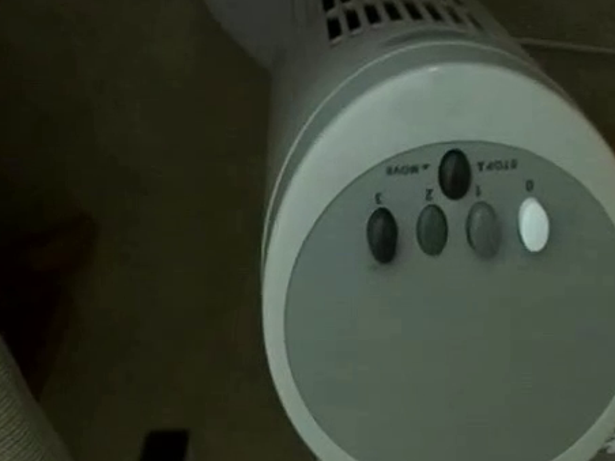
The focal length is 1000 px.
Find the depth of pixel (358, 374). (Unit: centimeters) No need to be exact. 37 centimeters.
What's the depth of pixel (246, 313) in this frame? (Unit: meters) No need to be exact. 1.18 meters.
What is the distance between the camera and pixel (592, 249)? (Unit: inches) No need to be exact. 14 inches.
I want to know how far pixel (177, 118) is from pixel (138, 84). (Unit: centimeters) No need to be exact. 5 centimeters.
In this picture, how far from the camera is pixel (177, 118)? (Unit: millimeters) 1082 millimeters.
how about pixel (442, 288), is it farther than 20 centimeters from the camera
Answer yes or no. Yes.
